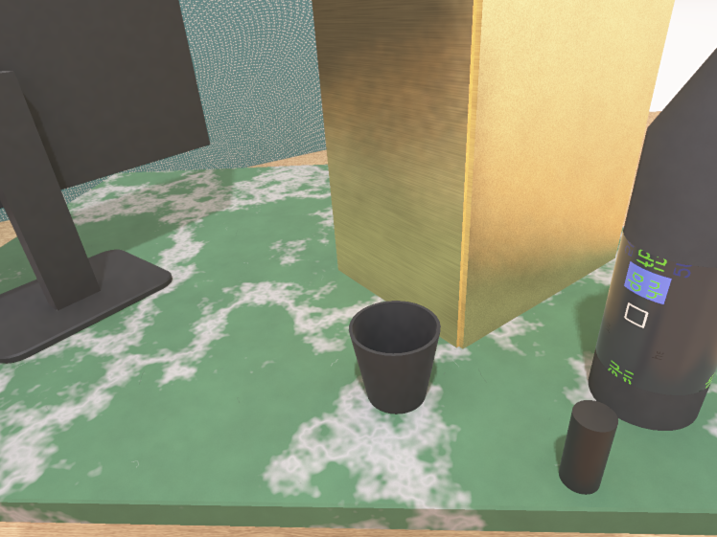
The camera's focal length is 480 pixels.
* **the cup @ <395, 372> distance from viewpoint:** 39 cm
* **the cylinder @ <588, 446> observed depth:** 32 cm
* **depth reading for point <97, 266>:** 69 cm
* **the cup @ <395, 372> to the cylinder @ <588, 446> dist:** 15 cm
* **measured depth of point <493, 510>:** 34 cm
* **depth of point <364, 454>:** 39 cm
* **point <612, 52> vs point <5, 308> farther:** point <5, 308>
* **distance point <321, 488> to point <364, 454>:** 4 cm
